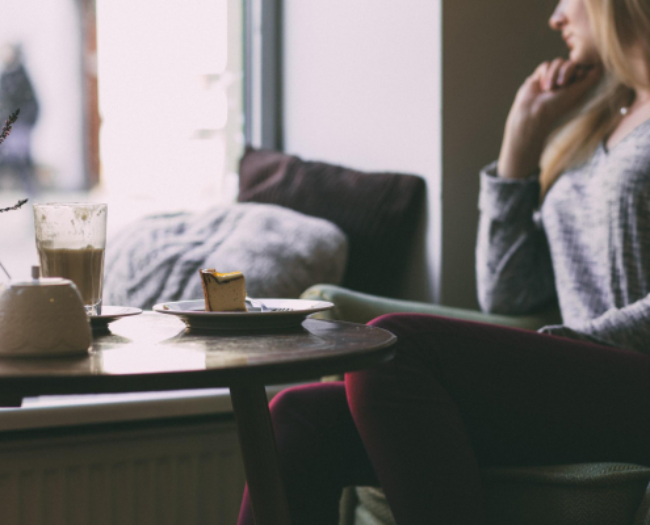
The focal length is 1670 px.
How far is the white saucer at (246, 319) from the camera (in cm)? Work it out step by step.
Opposite edges: (152, 308), (331, 308)
Actual size ≈ 19.3 cm
Size in pixels = 331 - 152 = 179 px
Depth = focal length × actual size / size in pixels = 1670 × 19.3 / 179 = 180.1 cm
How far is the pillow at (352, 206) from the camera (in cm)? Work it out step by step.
Opposite edges: (237, 197), (417, 227)
Actual size ≈ 32.4 cm
Size in pixels = √((417 - 237)² + (227 - 197)²) = 182 px
Depth = focal length × actual size / size in pixels = 1670 × 32.4 / 182 = 297.3 cm
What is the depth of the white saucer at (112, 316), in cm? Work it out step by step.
Opposite edges: (92, 328), (139, 308)
Actual size ≈ 5.6 cm
Size in pixels = √((139 - 92)² + (328 - 308)²) = 51 px
Depth = focal length × actual size / size in pixels = 1670 × 5.6 / 51 = 183.4 cm
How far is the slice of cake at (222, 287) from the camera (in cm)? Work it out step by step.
Opposite edges: (202, 290), (245, 290)
Actual size ≈ 4.8 cm
Size in pixels = 245 - 202 = 43 px
Depth = focal length × actual size / size in pixels = 1670 × 4.8 / 43 = 186.4 cm
